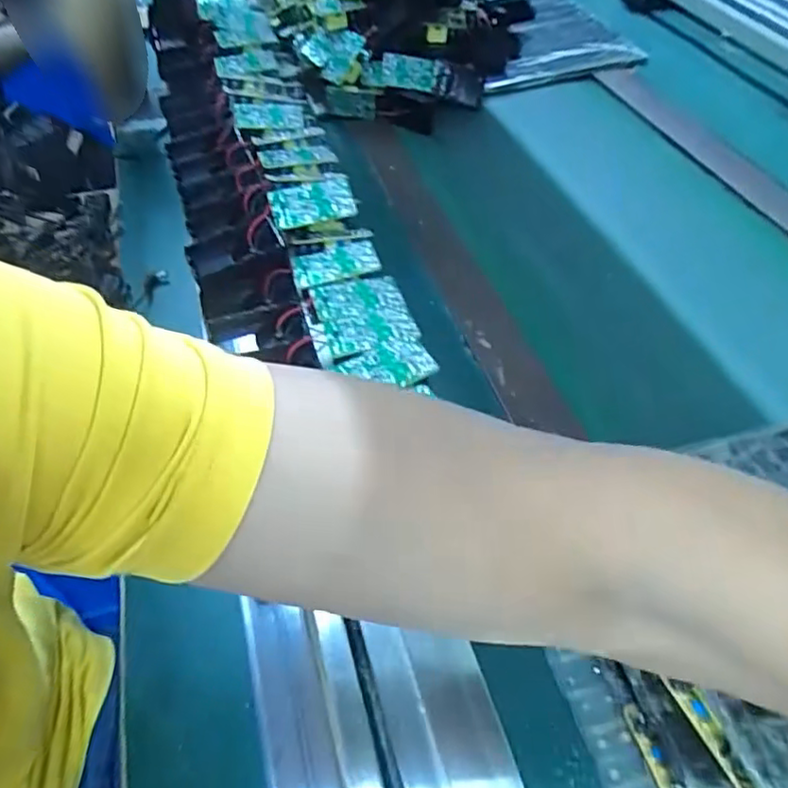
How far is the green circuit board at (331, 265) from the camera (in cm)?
49.2
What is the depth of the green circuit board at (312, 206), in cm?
51.0
